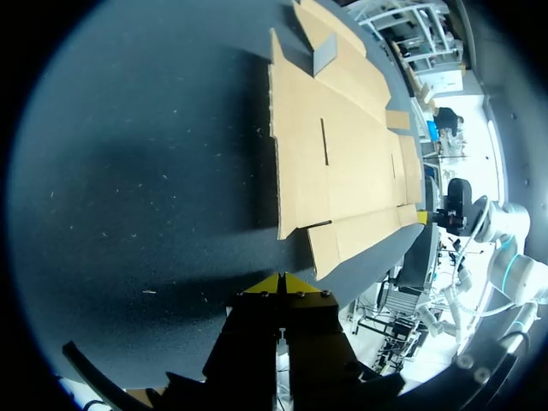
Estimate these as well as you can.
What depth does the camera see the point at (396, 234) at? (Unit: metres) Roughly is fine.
0.27 meters
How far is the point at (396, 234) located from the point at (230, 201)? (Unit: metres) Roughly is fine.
0.29 meters
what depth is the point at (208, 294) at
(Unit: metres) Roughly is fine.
0.09 meters
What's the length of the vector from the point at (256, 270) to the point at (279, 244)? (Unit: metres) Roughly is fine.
0.02 meters
